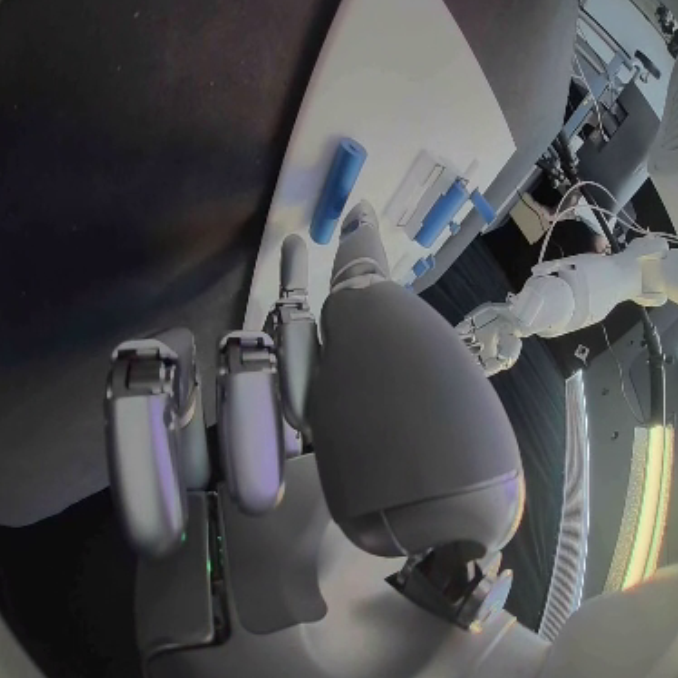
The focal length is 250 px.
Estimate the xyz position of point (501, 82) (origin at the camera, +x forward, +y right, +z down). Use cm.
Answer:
(13.3, 14.1, -17.2)

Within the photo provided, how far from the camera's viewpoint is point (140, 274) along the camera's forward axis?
0.292ft

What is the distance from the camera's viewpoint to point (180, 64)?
4.3 cm

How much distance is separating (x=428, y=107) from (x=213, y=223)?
0.14 meters

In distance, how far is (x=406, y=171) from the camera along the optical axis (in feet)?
0.53

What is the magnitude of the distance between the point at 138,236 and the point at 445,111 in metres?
0.19

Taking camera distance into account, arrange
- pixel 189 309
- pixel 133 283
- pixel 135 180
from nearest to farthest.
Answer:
pixel 135 180
pixel 133 283
pixel 189 309

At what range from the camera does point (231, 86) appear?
0.06m

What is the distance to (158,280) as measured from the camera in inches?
3.89

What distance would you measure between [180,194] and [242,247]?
0.160 feet

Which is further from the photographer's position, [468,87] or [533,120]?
[533,120]

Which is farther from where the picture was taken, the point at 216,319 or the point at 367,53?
the point at 216,319

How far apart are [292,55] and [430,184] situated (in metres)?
0.14

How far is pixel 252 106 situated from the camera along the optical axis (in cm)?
7.1

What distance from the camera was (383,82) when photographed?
0.09 metres

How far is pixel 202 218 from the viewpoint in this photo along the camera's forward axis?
9.4 cm

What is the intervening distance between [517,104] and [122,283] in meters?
0.37

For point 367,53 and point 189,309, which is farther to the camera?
point 189,309

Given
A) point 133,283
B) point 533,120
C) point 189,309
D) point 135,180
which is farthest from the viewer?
point 533,120

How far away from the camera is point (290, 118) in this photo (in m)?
0.09

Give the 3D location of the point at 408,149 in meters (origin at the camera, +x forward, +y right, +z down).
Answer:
(0.141, 0.048, -0.102)

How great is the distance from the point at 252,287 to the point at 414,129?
0.442ft

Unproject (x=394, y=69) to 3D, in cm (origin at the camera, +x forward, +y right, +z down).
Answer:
(8.6, 2.7, -10.2)
